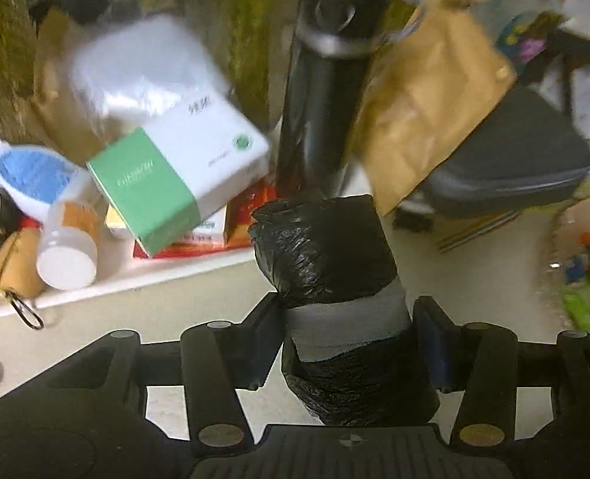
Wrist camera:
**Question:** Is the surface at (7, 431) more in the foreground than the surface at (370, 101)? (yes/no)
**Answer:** Yes

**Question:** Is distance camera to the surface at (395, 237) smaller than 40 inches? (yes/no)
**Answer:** Yes

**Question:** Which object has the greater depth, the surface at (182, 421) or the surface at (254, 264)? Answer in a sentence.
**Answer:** Measured from the camera, the farther of the surface at (182, 421) and the surface at (254, 264) is the surface at (254, 264).

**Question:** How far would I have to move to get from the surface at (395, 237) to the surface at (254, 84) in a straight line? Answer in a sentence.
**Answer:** The segment joining the surface at (395, 237) and the surface at (254, 84) has a length of 8.2 inches.

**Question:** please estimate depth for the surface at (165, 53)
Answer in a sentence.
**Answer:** The surface at (165, 53) is at a depth of 16.1 inches.

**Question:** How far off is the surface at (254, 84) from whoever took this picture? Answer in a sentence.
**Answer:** From where the picture was taken, the surface at (254, 84) is about 16.7 inches away.

